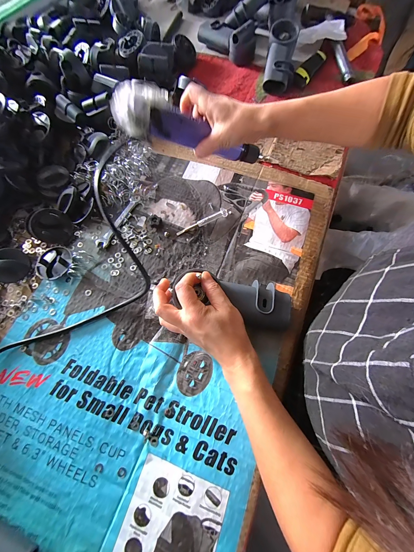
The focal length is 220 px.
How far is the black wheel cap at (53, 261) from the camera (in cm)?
35.8
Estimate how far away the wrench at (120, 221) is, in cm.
39.5
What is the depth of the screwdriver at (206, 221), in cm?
39.4
